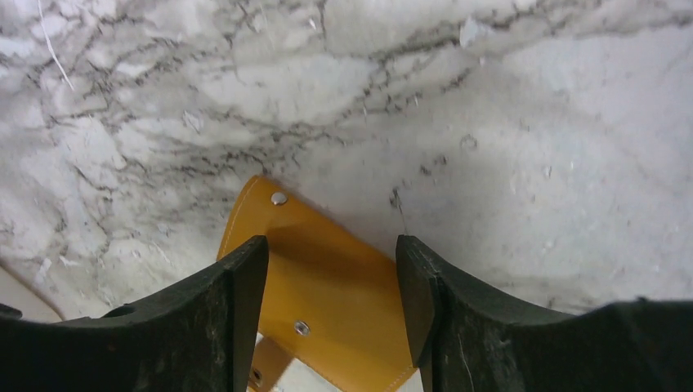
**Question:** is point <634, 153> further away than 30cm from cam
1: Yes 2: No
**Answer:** 2

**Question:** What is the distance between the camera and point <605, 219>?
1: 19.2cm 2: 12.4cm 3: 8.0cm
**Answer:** 2

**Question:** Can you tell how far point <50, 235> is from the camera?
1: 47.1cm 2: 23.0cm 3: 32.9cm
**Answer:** 2

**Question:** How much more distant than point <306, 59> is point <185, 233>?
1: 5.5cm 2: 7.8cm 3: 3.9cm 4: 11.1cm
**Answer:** 1

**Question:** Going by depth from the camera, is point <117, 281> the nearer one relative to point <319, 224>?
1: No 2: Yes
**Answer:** 1

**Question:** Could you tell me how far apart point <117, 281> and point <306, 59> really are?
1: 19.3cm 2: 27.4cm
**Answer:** 1

